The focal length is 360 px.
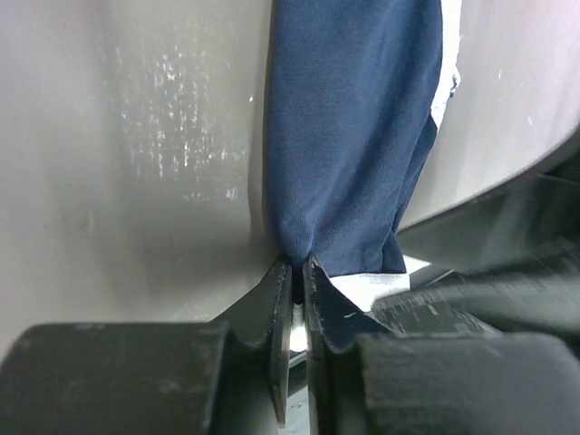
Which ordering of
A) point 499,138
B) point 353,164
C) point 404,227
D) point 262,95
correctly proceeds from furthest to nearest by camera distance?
1. point 499,138
2. point 404,227
3. point 353,164
4. point 262,95

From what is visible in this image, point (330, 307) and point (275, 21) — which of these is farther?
point (275, 21)

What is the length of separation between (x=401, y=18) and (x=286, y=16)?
5.7 cm

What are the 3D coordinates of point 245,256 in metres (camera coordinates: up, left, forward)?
(-0.015, 0.019, 0.136)

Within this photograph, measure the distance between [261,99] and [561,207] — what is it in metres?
0.136

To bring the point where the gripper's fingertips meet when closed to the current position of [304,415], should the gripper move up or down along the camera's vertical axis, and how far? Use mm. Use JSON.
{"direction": "down", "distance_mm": 93}

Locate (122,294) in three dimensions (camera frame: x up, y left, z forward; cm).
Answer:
(-2.4, 5.4, 11.0)

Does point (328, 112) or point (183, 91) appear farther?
point (328, 112)

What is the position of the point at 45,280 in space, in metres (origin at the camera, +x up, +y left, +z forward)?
(-0.017, 0.067, 0.094)

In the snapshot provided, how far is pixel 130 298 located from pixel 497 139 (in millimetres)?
249

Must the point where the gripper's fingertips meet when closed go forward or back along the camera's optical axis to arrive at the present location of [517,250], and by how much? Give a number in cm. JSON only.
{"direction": "forward", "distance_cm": 1.9}

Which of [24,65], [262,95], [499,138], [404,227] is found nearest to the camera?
[24,65]

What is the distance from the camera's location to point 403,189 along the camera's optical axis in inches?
6.88

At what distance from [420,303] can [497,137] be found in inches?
6.73

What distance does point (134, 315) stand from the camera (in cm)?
11.5

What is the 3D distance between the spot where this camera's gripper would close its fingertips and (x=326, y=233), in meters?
0.018

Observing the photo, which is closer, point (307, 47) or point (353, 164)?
point (307, 47)

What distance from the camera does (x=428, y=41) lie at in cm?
14.7

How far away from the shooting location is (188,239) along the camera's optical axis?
118mm

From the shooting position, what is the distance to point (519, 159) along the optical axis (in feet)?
0.929

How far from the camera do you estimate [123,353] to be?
3.3cm

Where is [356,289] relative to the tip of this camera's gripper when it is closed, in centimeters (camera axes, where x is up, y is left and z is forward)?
(-1.5, -2.9, 2.2)

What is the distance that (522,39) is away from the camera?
0.723 feet

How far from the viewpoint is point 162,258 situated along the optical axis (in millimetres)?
114

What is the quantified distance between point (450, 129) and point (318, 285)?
143mm

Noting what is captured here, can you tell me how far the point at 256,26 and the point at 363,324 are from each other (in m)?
0.092

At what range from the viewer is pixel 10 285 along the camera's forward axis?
89mm
